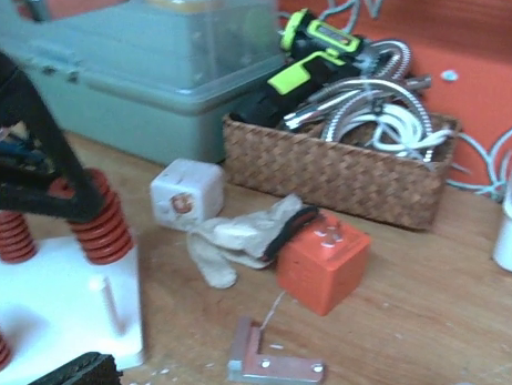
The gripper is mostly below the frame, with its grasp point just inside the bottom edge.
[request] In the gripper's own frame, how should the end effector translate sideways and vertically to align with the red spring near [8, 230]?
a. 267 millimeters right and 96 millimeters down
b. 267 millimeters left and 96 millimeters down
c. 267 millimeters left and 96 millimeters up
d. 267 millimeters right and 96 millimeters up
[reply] b.
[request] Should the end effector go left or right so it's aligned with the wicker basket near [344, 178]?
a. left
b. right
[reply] b.
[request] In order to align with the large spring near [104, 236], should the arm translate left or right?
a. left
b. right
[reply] a.
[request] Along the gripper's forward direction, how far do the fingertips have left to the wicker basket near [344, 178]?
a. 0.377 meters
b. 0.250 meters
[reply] a.
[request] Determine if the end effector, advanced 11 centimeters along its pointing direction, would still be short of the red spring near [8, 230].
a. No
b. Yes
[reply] b.
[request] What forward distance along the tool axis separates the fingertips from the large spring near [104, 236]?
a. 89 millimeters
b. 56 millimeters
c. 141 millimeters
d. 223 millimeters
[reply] c.
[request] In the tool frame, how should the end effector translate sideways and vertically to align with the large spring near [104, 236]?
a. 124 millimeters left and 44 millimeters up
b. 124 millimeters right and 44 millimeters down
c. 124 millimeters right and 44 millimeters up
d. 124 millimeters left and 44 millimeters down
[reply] d.
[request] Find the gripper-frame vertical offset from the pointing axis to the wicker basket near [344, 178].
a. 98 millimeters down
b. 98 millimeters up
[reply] a.
